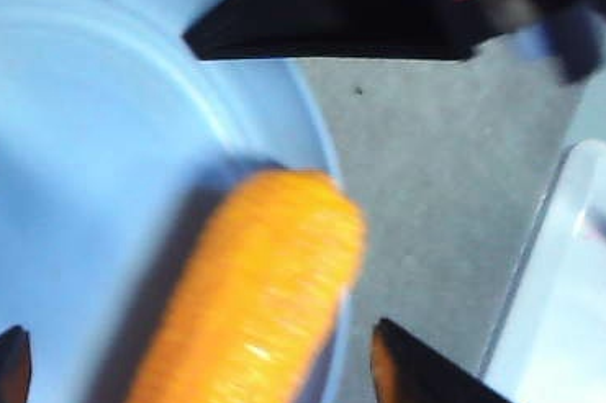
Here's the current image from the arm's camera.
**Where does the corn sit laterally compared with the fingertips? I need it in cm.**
right by 2.1 cm

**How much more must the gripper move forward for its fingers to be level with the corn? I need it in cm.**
10.4 cm

